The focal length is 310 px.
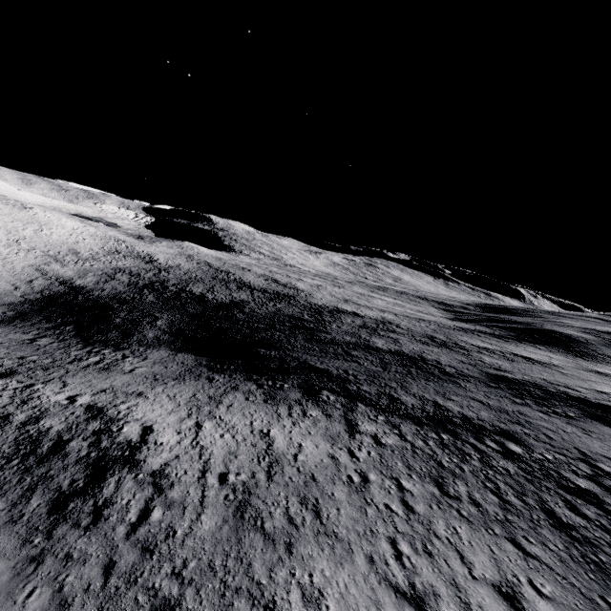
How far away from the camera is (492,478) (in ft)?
52.0

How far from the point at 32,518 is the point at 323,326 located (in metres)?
45.0

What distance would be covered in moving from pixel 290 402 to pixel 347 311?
168 feet

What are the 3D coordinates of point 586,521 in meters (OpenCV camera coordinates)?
(12.31, 9.47, 13.38)

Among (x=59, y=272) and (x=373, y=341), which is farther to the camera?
(x=59, y=272)

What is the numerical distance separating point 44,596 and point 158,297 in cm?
6154

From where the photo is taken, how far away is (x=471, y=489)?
14766 mm

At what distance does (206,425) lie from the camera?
733 inches

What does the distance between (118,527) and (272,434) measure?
29.2 ft

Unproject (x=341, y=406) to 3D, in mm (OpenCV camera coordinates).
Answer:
(2732, 7686, 23312)

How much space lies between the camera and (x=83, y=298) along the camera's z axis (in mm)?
57438

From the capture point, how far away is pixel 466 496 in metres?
14.2

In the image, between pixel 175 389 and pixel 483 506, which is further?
pixel 175 389

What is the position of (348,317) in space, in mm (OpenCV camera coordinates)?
(9304, 2556, 65438)

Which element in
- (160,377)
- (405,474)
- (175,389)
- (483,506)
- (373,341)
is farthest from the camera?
(373,341)

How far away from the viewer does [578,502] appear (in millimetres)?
14586

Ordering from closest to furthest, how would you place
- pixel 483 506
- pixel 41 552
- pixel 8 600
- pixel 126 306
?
pixel 8 600 → pixel 41 552 → pixel 483 506 → pixel 126 306

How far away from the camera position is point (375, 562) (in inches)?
397

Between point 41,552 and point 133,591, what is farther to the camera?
point 41,552

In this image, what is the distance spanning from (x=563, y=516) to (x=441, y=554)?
7291mm

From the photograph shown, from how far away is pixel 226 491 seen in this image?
12.7 metres

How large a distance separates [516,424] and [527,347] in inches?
1734

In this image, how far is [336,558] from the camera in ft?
32.9
